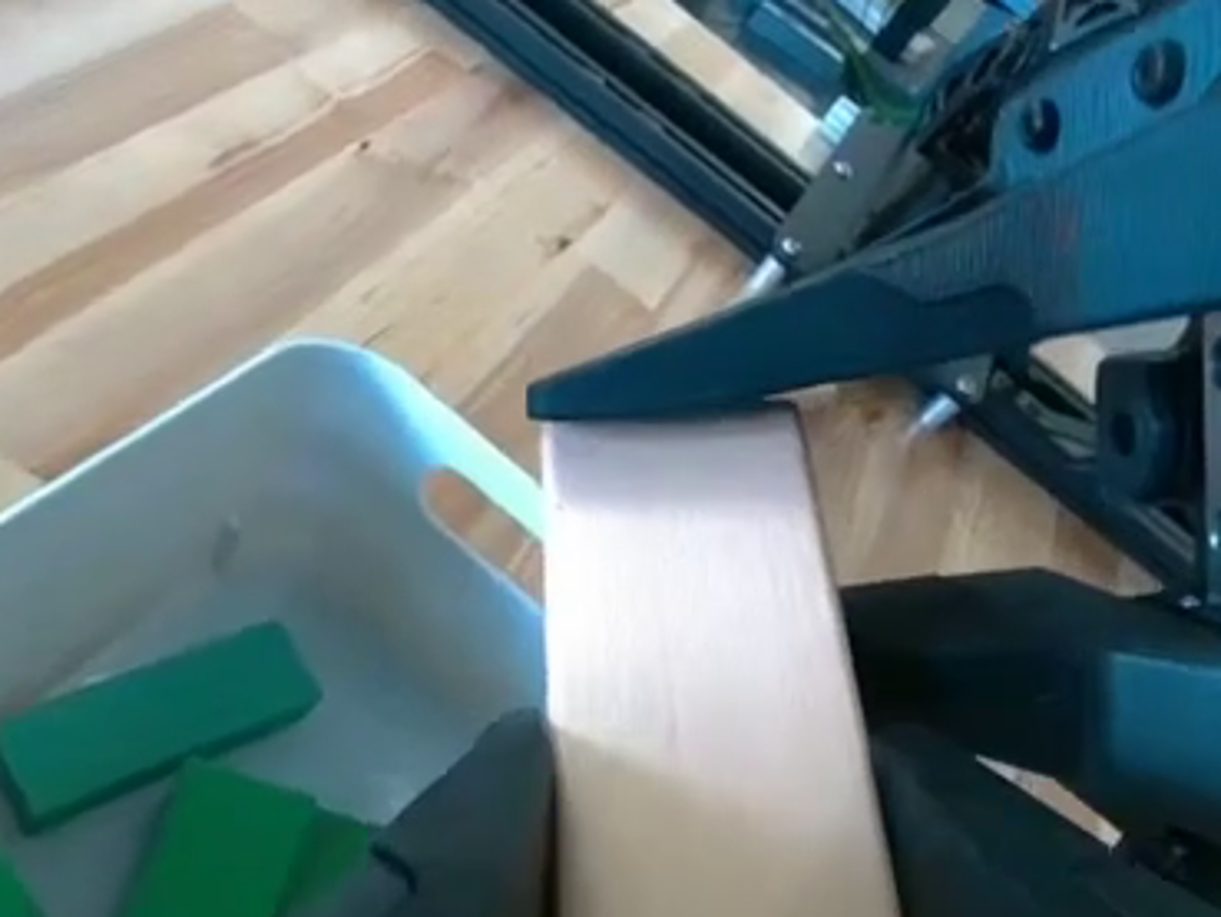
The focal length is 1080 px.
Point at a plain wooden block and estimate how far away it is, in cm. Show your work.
Location: (726, 868)
Edge pixels: (554, 728), (858, 705)
Apparent size = √((858 - 554)² + (728 - 705)²) = 305 px
Physical size ≈ 2.8 cm
Distance from the camera = focal length × physical size / apparent size = 1080 × 2.8 / 305 = 9.9 cm
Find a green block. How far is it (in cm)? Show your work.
Location: (94, 743)
Edge pixels: (0, 785), (298, 656)
Apparent size = √((298 - 0)² + (785 - 656)²) = 325 px
Physical size ≈ 7.3 cm
Distance from the camera = focal length × physical size / apparent size = 1080 × 7.3 / 325 = 24.3 cm
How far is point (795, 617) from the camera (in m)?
0.106
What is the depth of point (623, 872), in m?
0.090
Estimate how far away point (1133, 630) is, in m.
0.124
